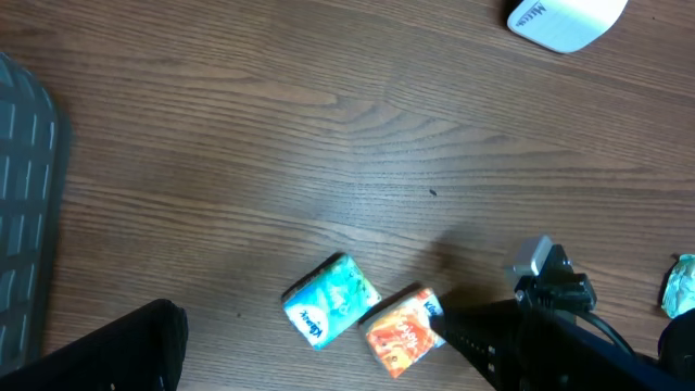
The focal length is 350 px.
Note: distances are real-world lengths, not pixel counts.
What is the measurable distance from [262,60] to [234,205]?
13.9 cm

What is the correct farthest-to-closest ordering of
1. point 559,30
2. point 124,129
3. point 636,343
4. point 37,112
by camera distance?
point 636,343 > point 559,30 > point 124,129 > point 37,112

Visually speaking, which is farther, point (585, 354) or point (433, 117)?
point (433, 117)

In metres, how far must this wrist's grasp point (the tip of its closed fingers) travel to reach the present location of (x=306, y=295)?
0.22

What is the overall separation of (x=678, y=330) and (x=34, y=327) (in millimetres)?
436

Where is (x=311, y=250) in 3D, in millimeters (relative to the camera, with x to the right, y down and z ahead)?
(-36, 51, 335)

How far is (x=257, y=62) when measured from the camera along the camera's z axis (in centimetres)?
33.1

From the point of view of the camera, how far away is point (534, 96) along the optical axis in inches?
14.96

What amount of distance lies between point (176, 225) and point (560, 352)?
312 millimetres

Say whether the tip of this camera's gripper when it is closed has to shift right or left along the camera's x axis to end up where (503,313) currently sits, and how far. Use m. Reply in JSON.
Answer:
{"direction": "right", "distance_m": 0.128}

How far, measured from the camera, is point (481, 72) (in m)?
0.37

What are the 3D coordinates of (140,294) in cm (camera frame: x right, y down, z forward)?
(-18.4, 8.7, 30.9)

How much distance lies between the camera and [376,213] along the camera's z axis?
0.35m

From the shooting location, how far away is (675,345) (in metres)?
0.18

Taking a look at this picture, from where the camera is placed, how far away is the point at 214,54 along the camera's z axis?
1.065 feet

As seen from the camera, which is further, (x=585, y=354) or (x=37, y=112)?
(x=37, y=112)

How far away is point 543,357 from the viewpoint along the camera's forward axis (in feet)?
0.28

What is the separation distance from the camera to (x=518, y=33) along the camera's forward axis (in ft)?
1.22

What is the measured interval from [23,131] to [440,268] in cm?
34.9

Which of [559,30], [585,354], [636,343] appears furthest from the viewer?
[636,343]

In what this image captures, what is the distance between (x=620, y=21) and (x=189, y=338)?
57.0 cm

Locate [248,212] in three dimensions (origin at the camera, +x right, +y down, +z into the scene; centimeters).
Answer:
(-9.3, 1.4, 32.6)

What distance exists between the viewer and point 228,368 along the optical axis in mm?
320

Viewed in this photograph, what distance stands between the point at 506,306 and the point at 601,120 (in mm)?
256

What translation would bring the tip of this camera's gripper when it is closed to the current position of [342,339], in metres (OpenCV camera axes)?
(-0.005, 0.103, 0.243)

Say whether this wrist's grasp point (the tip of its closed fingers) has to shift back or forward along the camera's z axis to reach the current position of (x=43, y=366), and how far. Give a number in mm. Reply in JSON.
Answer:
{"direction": "back", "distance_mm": 36}

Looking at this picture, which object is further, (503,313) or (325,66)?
(325,66)
